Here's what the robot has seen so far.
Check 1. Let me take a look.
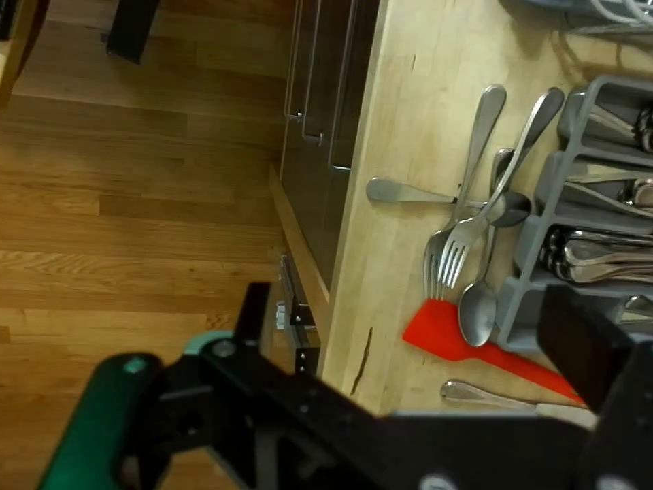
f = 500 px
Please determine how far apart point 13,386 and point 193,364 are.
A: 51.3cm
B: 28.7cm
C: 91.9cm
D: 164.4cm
D
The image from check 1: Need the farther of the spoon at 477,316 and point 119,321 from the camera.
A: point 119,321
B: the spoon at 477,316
A
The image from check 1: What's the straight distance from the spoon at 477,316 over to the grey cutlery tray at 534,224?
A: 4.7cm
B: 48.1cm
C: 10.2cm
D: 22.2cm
C
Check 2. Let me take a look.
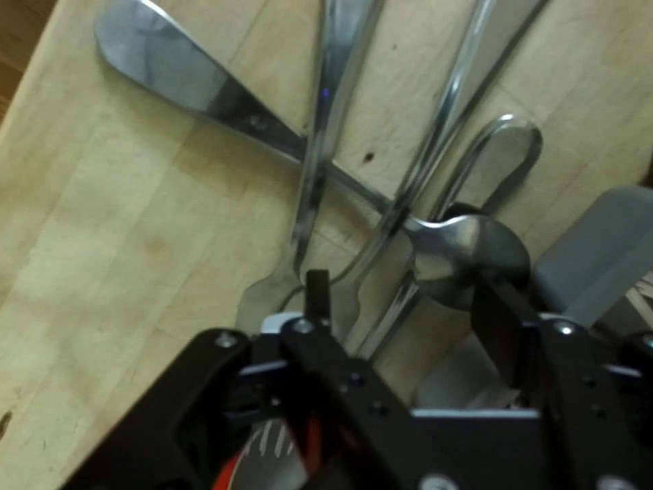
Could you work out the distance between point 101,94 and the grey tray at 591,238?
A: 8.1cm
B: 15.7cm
B
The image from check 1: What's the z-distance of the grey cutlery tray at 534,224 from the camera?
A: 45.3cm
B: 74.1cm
A
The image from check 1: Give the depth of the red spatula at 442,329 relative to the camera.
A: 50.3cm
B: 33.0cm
A
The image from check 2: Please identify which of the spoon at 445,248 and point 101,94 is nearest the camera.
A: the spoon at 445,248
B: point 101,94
B
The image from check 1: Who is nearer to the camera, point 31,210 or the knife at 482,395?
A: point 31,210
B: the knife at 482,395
B
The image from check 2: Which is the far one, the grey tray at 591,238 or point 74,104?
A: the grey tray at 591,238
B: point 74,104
A
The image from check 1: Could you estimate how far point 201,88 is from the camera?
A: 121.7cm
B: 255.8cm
A
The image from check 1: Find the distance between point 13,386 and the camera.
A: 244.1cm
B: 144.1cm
B
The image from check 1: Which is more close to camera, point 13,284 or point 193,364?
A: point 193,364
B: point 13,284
A
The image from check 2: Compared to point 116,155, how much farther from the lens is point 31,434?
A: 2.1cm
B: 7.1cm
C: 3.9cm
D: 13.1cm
C
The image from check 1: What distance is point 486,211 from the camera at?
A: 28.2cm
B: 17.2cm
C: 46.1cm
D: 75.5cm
C
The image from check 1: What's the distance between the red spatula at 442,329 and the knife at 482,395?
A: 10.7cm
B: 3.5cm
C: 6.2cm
A
